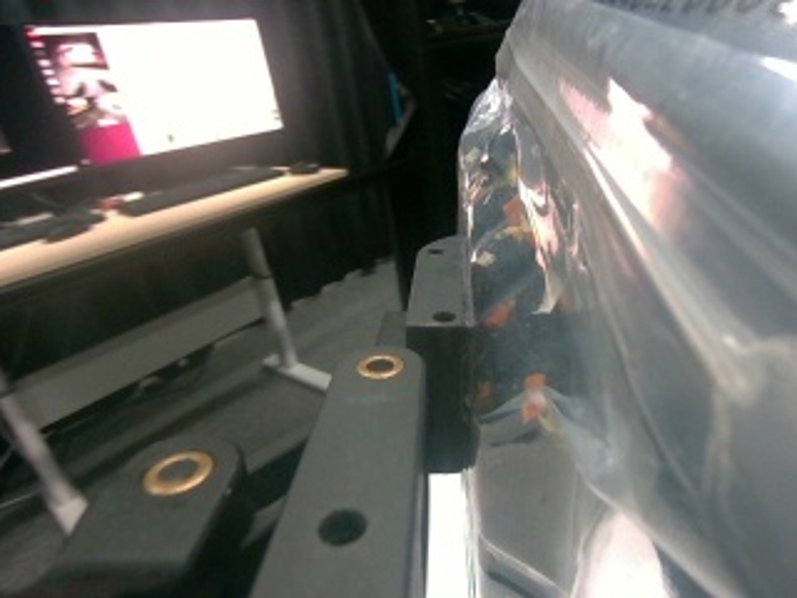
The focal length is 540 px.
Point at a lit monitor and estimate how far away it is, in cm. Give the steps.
Pixel: (148, 85)
Opposite edges: (55, 98), (266, 58)
Size in pixels = √((266 - 55)² + (98 - 58)²) = 215 px
Real size ≈ 58.7 cm
Depth = focal length · real size / size in pixels = 540 · 58.7 / 215 = 147.4 cm
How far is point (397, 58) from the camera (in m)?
1.48
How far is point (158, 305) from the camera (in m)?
1.98
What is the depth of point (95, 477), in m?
1.59
